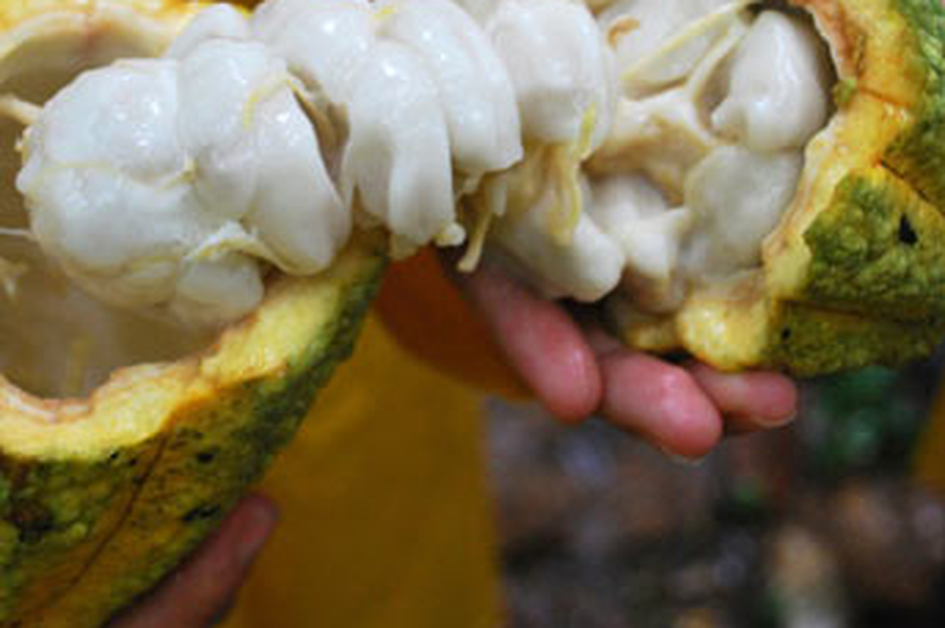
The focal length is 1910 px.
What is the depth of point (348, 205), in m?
0.306
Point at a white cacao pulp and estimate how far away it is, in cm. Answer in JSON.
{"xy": [436, 139], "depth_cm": 29.8}
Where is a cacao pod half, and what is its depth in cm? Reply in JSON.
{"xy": [874, 150], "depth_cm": 30.8}
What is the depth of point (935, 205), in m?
0.321
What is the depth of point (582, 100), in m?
0.317
